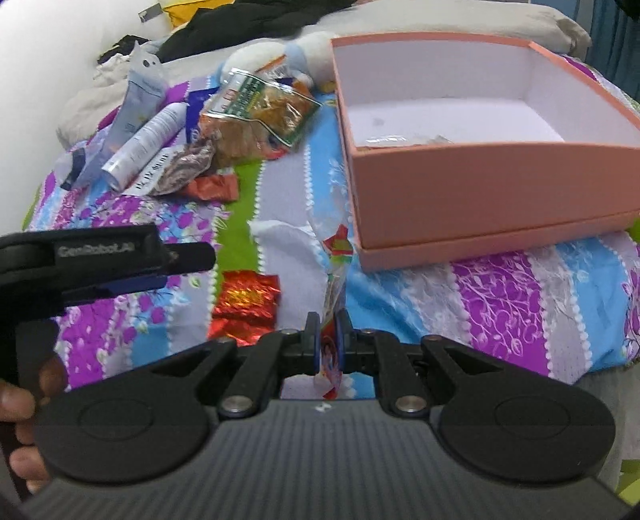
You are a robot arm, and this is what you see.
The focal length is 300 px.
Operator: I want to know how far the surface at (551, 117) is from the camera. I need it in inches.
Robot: 12.8
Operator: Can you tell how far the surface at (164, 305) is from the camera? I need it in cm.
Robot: 25.5
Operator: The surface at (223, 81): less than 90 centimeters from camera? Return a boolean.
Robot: true
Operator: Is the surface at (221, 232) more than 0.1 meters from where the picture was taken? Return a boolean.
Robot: true
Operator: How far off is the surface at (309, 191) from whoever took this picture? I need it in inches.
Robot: 12.8
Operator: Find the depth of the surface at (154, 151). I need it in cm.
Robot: 44.9
